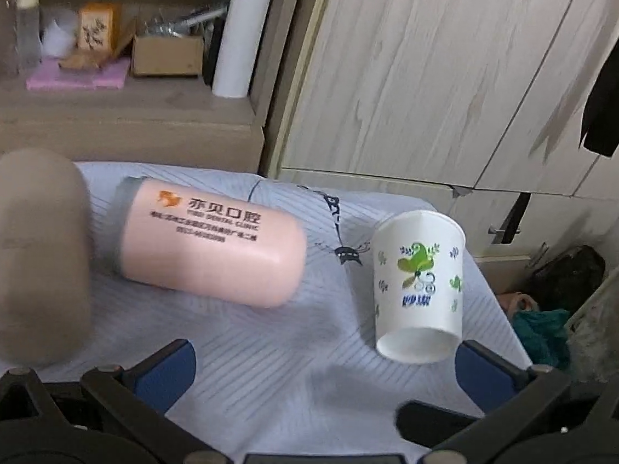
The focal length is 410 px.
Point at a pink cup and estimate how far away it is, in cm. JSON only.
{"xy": [214, 245], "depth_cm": 21.4}
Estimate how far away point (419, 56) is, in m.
0.524
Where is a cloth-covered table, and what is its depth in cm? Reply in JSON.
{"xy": [273, 348], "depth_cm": 23.6}
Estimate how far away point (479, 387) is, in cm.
12.3
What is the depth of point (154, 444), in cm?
6.3
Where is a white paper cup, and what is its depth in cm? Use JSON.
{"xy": [417, 288], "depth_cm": 23.6}
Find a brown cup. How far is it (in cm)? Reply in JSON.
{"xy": [26, 261], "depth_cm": 14.7}
